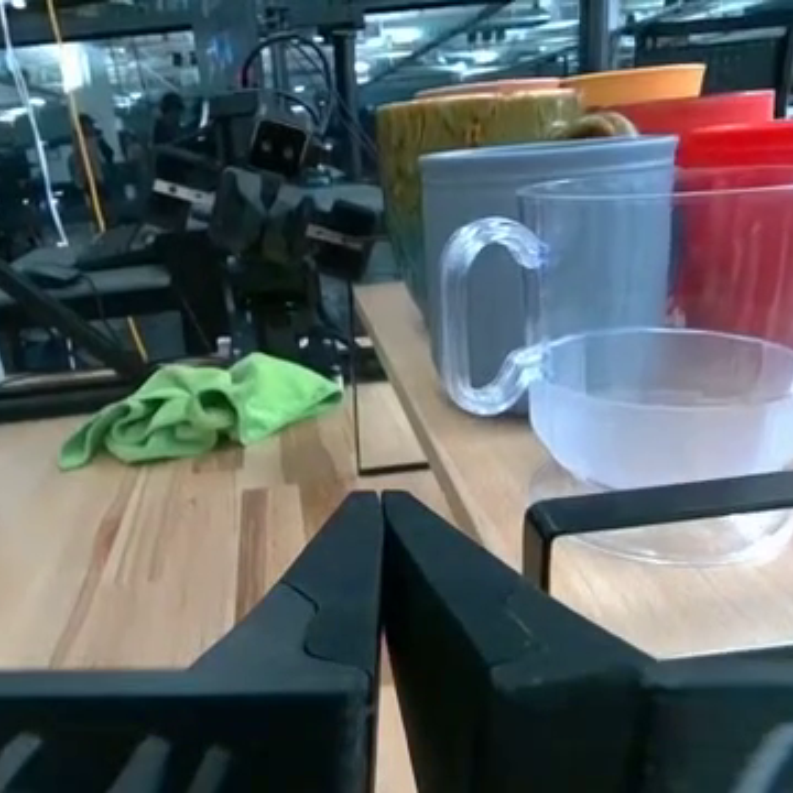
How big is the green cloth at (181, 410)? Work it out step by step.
Real size: about 25.5 cm
Opposite edges: (85, 425), (338, 387)
Size in pixels = sqrt((338 - 85)^2 + (425 - 387)^2) = 256 px
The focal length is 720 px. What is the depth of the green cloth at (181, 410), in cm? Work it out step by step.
Depth = focal length * real size / size in pixels = 720 * 25.5 / 256 = 71.7 cm
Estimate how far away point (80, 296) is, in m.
1.256
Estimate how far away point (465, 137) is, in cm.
32.4
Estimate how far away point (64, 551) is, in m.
0.511
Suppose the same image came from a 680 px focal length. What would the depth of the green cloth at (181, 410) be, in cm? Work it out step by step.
Depth = focal length * real size / size in pixels = 680 * 25.5 / 256 = 67.7 cm
